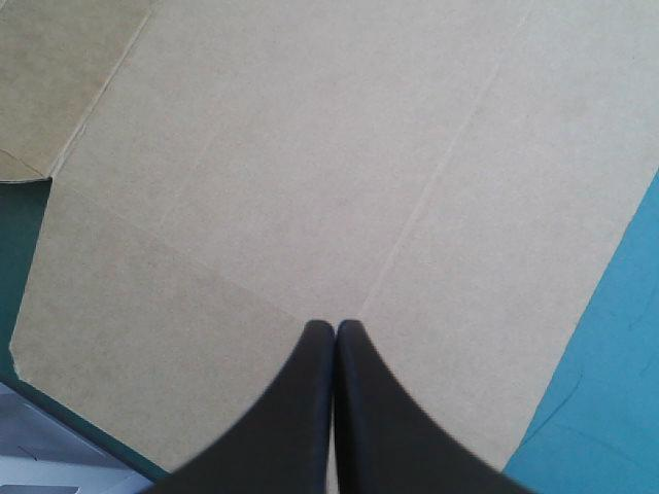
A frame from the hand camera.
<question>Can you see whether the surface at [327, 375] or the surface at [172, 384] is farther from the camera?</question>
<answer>the surface at [172, 384]</answer>
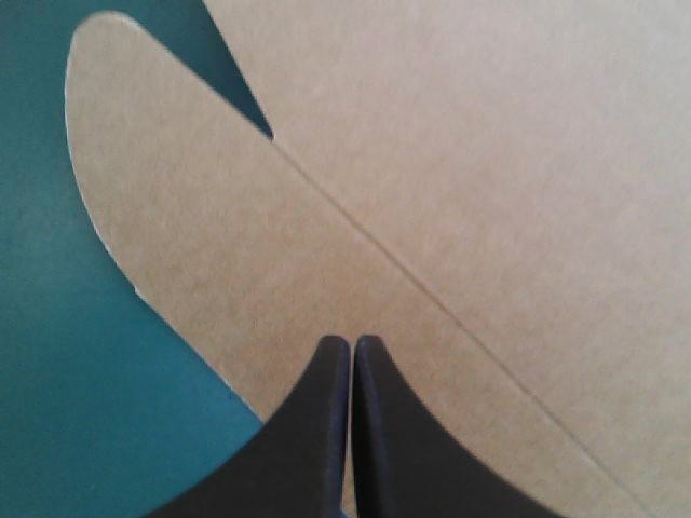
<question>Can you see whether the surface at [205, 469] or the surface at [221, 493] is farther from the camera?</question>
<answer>the surface at [205, 469]</answer>
